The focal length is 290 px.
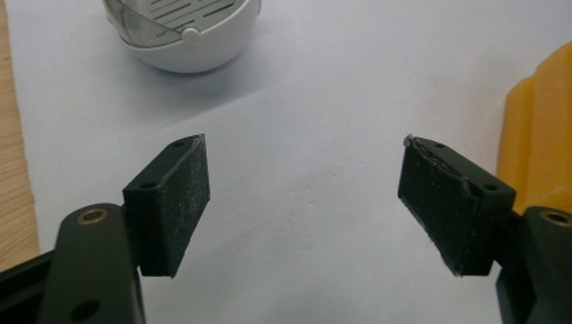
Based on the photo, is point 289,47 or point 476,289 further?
point 289,47

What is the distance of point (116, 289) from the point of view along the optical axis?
5.2 cm

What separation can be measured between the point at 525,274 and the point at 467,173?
0.089ft

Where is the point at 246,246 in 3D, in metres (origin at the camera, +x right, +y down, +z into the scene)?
(-0.020, 0.042, 0.146)

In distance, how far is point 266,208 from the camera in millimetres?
157

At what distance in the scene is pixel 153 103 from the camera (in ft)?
0.61

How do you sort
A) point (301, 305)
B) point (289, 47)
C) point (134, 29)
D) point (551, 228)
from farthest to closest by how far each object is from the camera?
point (289, 47)
point (134, 29)
point (301, 305)
point (551, 228)

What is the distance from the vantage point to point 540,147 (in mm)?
149

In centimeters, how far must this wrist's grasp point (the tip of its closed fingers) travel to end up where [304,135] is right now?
7.4

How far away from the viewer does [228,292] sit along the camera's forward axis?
13.6 centimetres

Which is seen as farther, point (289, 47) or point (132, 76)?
point (289, 47)

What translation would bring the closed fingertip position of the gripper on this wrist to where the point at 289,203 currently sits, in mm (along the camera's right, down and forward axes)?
(-3, 27, 51)

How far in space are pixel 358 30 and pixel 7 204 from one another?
0.25 metres

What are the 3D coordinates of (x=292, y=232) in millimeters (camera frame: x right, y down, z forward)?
(3, 36, 151)

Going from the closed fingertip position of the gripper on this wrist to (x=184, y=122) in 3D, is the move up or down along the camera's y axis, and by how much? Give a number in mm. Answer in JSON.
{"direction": "up", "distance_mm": 20}

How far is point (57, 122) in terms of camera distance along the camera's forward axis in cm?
17.4

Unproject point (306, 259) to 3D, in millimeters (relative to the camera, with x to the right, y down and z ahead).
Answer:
(10, 48, 145)

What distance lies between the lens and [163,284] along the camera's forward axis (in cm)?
13.6

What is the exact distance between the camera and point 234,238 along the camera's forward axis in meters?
0.15

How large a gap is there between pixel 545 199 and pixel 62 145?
0.25 metres

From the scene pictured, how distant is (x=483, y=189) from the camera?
0.07m

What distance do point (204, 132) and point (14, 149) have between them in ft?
0.34

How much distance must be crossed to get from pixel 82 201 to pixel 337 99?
161 mm

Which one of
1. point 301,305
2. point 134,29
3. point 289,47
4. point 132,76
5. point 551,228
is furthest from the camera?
point 289,47

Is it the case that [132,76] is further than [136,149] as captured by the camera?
Yes

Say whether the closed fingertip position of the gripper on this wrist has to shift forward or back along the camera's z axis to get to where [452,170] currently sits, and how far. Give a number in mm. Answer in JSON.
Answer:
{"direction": "back", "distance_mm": 26}

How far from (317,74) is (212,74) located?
0.07 m
